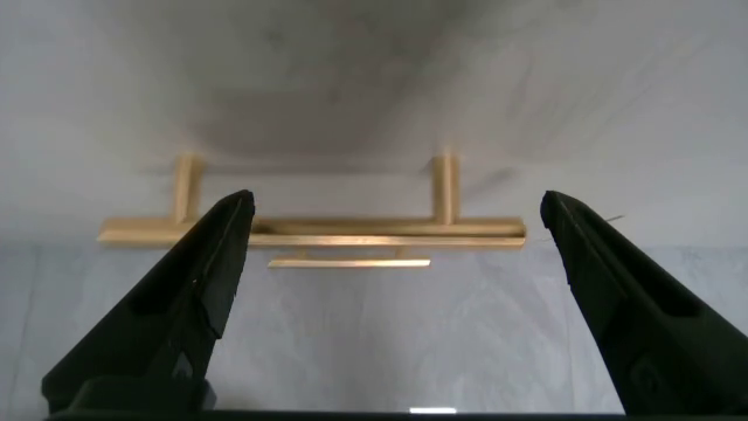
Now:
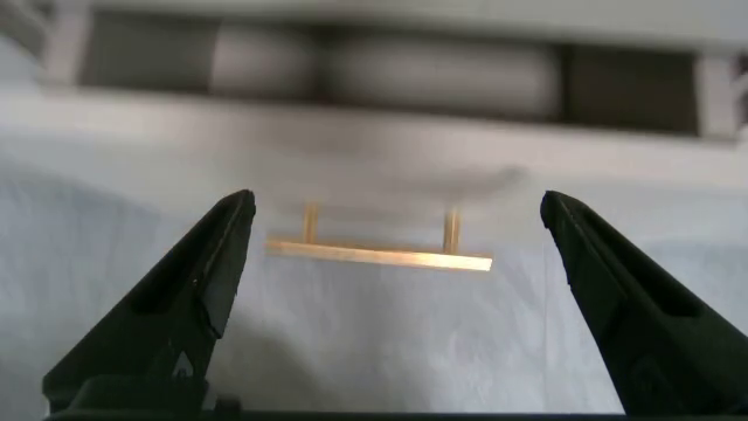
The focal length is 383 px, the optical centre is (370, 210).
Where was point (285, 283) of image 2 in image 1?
[241, 332]
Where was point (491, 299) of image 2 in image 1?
[498, 331]
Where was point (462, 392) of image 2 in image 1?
out of view
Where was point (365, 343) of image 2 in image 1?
[346, 400]
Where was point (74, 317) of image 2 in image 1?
out of view
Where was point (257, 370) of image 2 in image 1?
out of view
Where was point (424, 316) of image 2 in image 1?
[418, 359]
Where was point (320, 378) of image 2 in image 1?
out of view
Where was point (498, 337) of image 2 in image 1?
[511, 378]
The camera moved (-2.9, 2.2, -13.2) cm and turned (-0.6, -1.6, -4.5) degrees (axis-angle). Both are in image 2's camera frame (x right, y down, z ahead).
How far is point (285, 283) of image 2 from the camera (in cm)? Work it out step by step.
Same point in image 1: (241, 332)
Lens distortion: small
Without the rotation = (241, 332) rotated by (0.6, 1.6, 4.5) degrees = (244, 317)
Shift in x = 244 − 285 = -41 px
Pixels from centre = 244 − 370 = -126 px
Depth = (focal length × move right − pixels from centre × move ahead) / shift = (383 × (-2.9) − (-126) × (-13.2)) / (-41) = (-1110.7 − 1663.2) / (-41) = -2773.9 / (-41) = 67.7 cm
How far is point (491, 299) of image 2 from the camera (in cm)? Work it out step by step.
Same point in image 1: (498, 331)
Lens distortion: small
Without the rotation = (498, 331) rotated by (0.6, 1.6, 4.5) degrees = (500, 338)
Shift in y = 338 − 299 = 39 px
Pixels from centre = 338 − 210 = 128 px
Depth = (focal length × move down − pixels from centre × move ahead) / shift = (383 × 2.2 − 128 × (-13.2)) / 39 = (842.6 − (-1689.6)) / 39 = 2532.2 / 39 = 64.9 cm
